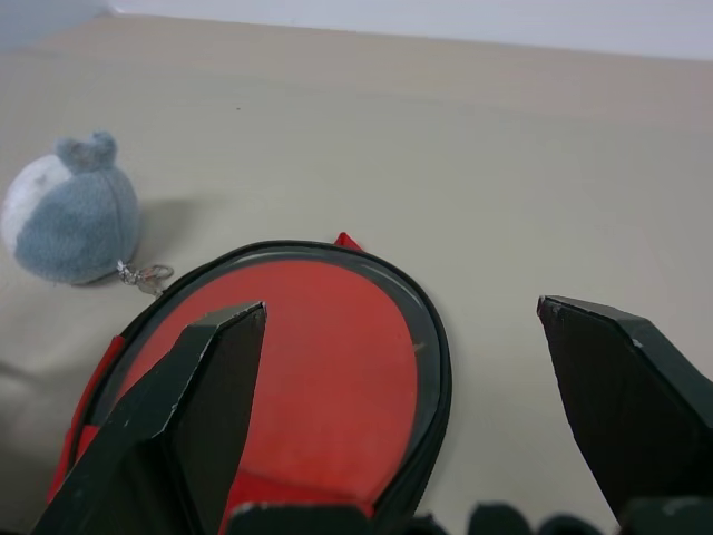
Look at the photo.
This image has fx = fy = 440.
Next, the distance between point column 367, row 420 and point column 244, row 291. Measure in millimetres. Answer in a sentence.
My estimate is 108 millimeters.

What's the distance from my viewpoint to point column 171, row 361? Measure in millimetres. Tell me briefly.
69 millimeters, roughly.

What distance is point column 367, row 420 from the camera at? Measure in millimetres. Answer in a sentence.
That's 204 millimeters.

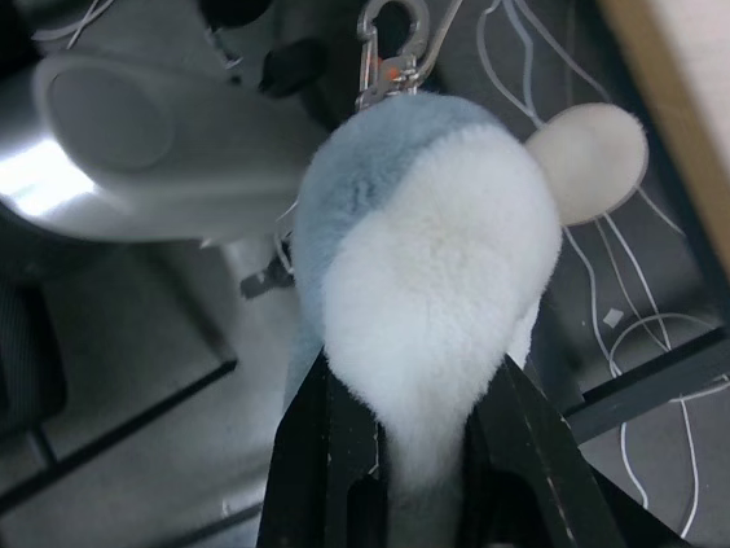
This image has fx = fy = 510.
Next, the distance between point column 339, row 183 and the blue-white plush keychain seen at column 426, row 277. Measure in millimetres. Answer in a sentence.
My estimate is 19 millimeters.

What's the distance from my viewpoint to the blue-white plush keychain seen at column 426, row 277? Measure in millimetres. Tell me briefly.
65 millimeters, roughly.

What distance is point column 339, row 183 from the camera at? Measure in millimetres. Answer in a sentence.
That's 73 millimeters.

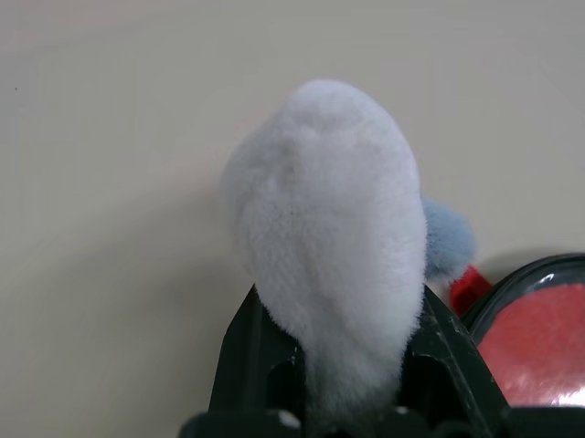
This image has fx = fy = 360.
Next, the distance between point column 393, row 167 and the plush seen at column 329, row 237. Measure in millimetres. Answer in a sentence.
My estimate is 18 millimeters.

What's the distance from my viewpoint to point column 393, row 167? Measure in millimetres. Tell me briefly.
64 millimeters, roughly.

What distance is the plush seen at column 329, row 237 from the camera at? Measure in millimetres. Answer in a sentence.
That's 61 millimeters.

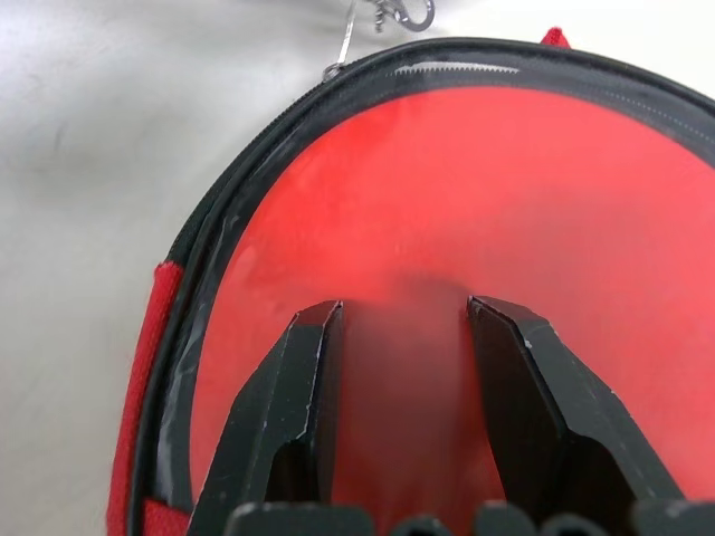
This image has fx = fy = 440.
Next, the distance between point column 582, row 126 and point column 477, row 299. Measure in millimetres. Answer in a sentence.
My estimate is 66 millimeters.

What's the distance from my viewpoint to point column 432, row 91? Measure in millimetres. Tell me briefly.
125 millimeters, roughly.

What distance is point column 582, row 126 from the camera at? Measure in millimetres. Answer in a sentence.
That's 124 millimeters.

